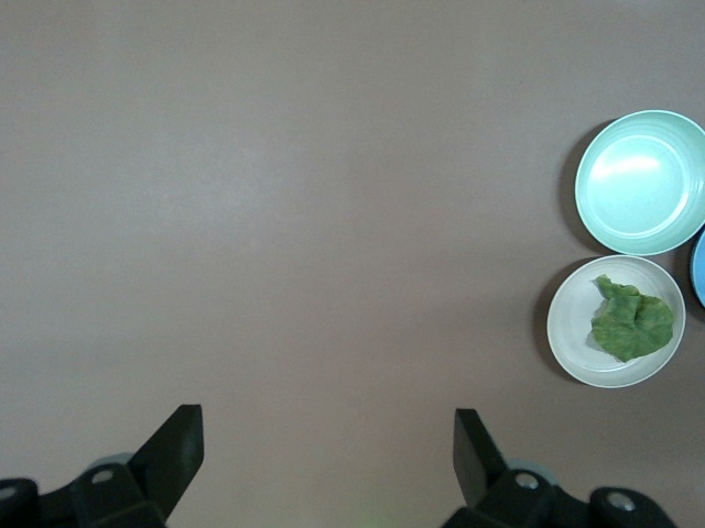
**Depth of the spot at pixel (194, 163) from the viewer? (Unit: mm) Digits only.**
610

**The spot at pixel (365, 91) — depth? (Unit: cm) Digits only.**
59.4

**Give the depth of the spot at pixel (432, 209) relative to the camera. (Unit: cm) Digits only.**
61.5

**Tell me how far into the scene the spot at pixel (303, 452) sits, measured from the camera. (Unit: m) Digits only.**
0.667

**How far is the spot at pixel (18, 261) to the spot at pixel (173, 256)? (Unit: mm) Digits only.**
235

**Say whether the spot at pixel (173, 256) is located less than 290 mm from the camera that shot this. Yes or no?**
No

